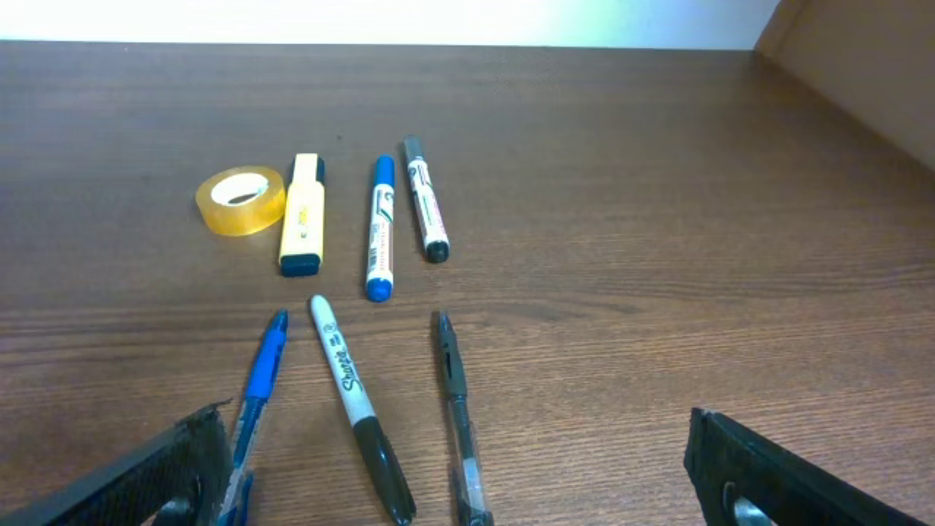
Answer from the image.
Only counting the approach direction, the blue marker located at (265, 373) is forward of the fingertip plane by 0.12m.
Looking down the gripper's axis, the fingertips are behind the yellow highlighter by 0.22m.
Relative to the jaws, the side-to-side position of the blue marker located at (265, 373) is 0.10m to the left.
Measured against the claw, the blue-capped marker located at (384, 174) lies left.
The lateral shift required before the jaws line up with the yellow highlighter is 0.11m to the left.
